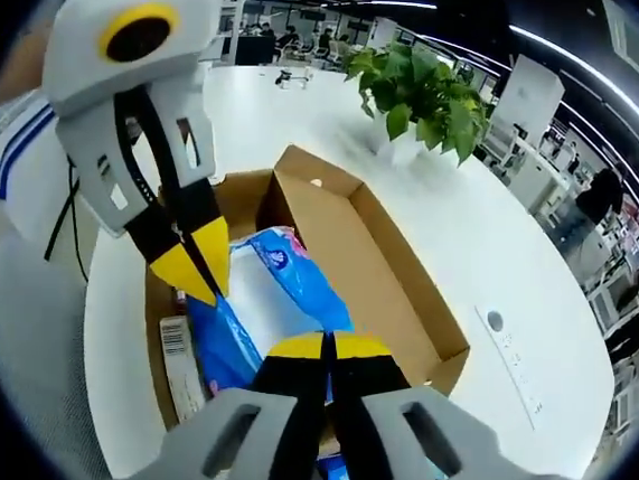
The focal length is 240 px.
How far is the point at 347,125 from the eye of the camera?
66.0cm

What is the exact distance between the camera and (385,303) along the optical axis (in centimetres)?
24.9

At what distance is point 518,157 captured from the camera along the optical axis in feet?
6.708

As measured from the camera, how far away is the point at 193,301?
0.129 metres

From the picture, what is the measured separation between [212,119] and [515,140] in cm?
312.1

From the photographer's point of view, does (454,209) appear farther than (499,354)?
Yes

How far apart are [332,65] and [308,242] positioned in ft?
18.688

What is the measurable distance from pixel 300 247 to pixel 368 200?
0.224 m

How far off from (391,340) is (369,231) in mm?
182

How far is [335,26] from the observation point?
4220mm

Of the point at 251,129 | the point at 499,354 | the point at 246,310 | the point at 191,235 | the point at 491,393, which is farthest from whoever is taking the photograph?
the point at 251,129

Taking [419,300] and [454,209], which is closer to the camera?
[419,300]

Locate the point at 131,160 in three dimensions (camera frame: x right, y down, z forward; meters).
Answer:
(-0.089, -0.036, 0.080)

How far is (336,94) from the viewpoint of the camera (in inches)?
35.60

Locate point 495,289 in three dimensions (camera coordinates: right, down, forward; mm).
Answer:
(329, 98, 347)

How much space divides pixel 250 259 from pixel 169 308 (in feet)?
0.456

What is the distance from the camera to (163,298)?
0.197 meters

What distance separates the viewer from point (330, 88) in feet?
3.158

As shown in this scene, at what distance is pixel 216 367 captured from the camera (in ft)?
0.394

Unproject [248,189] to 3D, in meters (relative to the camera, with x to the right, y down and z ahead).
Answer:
(-0.092, -0.065, 0.291)

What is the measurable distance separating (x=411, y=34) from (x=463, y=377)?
23.012 ft

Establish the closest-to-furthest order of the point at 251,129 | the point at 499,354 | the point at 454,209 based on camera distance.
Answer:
the point at 499,354, the point at 454,209, the point at 251,129

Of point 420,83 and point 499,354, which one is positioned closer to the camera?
point 499,354
